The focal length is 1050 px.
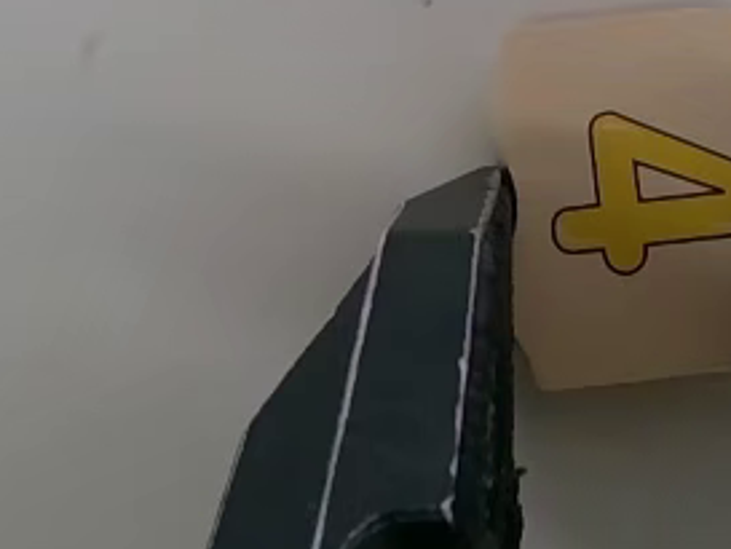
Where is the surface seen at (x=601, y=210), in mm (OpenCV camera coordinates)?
(21, -6, 94)

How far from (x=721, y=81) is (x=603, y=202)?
16 mm

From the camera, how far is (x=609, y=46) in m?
0.10

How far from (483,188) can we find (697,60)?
24 mm

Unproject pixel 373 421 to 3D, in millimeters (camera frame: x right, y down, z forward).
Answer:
(1, 9, 67)

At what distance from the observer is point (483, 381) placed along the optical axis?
0.07m

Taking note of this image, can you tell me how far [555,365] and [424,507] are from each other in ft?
0.12

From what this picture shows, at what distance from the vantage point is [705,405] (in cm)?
9.1

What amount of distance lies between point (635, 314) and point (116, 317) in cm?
4.9

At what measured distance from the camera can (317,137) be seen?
10.6 cm

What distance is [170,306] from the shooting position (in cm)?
10.5

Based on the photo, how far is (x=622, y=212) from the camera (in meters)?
0.09

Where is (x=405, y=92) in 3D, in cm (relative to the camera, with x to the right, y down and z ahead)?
(0.4, -1.8, 10.5)

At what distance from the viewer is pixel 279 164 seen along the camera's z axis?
0.11 m

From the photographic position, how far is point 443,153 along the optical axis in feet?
0.34

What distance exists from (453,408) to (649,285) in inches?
1.32

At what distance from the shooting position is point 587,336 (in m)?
0.09
